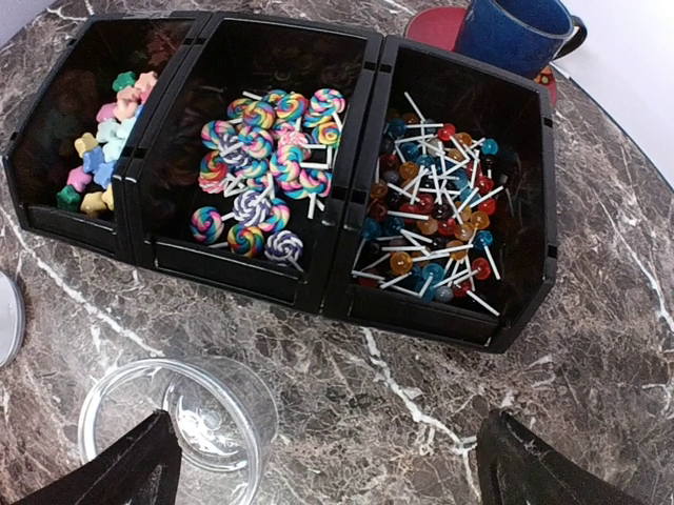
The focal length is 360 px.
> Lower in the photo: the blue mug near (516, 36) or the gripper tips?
The gripper tips
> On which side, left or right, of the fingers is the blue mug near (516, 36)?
Right
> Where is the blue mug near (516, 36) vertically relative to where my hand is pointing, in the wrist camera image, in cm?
14.3 cm up
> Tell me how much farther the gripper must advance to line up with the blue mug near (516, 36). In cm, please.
20.0 cm
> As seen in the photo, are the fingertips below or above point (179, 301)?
Below
